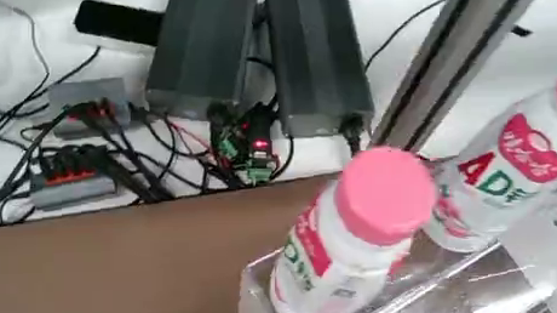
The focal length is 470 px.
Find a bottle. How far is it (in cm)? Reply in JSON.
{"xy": [351, 234], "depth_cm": 20.2}
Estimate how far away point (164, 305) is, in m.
0.535
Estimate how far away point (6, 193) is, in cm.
56.1
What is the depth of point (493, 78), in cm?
74.1
